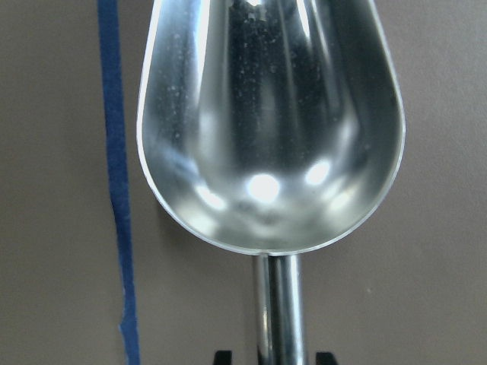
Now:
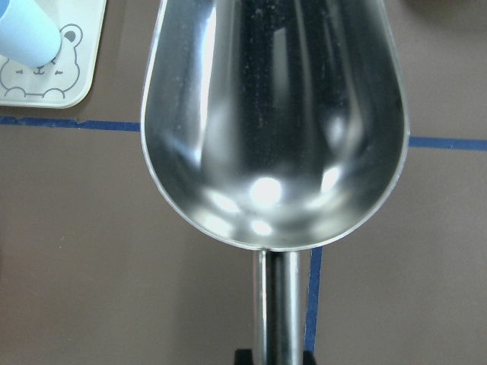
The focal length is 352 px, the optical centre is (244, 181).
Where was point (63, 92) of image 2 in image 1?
out of view
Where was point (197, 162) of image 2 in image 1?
moved
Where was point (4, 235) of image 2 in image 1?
out of view
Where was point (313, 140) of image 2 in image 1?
moved
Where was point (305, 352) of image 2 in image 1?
on the gripper
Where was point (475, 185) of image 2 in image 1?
out of view
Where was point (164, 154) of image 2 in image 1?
moved
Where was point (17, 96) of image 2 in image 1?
out of view
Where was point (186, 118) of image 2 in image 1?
moved
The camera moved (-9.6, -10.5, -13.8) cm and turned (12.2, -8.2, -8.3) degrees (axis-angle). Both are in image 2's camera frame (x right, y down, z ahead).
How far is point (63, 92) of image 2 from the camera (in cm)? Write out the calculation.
Match in image 1: out of view, so can't triangulate
Depth by eye ≈ 38.9 cm
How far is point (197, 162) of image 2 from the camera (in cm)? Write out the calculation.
Match in image 1: it moved, so can't triangulate
Depth by eye ≈ 15.8 cm
